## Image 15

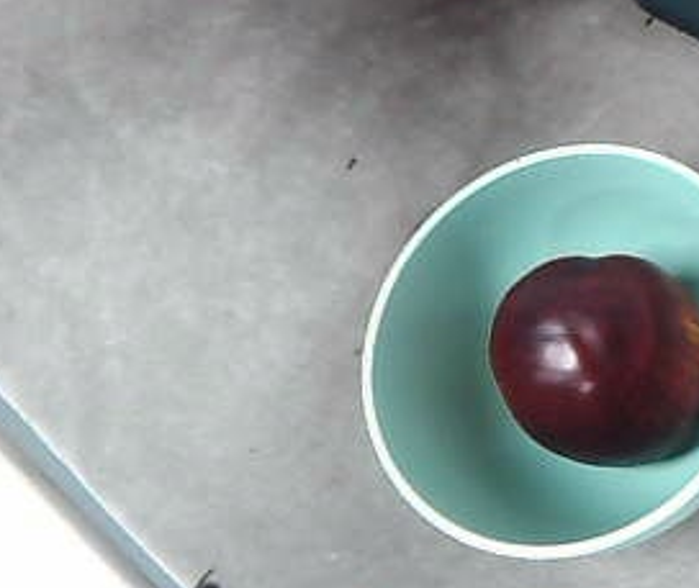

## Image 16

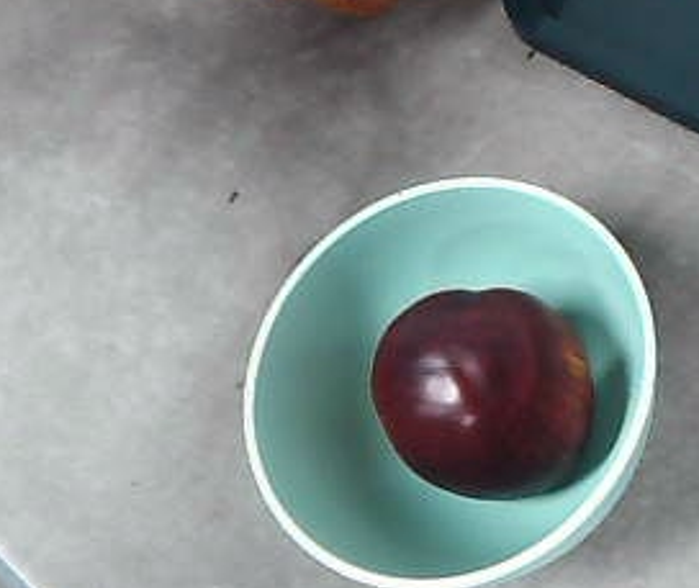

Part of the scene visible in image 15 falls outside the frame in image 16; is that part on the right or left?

left

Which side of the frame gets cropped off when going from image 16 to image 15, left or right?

right

